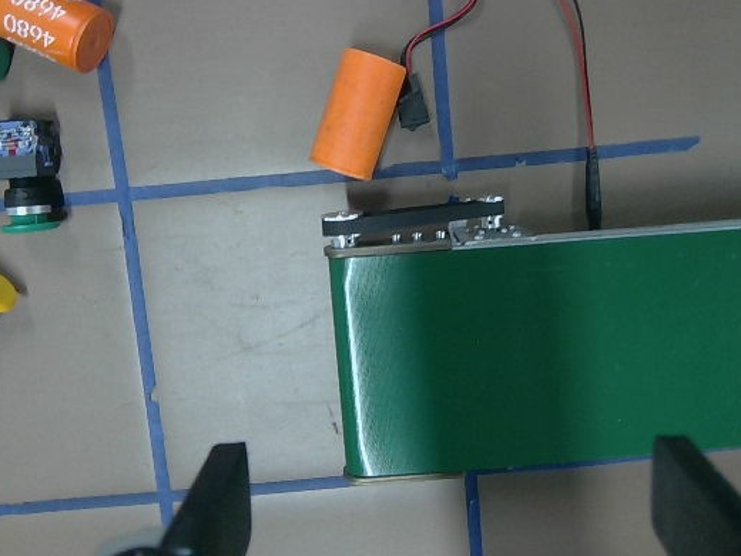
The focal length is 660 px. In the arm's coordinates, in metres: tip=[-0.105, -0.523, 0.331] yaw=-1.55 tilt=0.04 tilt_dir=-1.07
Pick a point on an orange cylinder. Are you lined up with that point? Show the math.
Orange cylinder: at (9, 3)
Going straight down, the gripper lands at: (403, 268)
Gap right in the image ≈ -0.248 m
Gap up in the image ≈ 0.173 m
Image right, in the arm's axes = (cos(yaw), sin(yaw)) = (cos(-1.55), sin(-1.55)) = (0.021, -1.000)
Image up, in the arm's axes = (-sin(yaw), cos(yaw)) = (1.000, 0.021)
Move = gap right * image right + gap up * image up = -0.248 * (0.021, -1.000) + 0.173 * (1.000, 0.021) = (0.168, 0.252) m
Goal = tip + move = (-0.105, -0.523) + (0.168, 0.252) = (0.063, -0.271) m
Length of the move = sqrt(0.168^2 + 0.252^2) = 0.303 m
Lined up (within 0.02 m)? 0.303 >= 0.02, so no
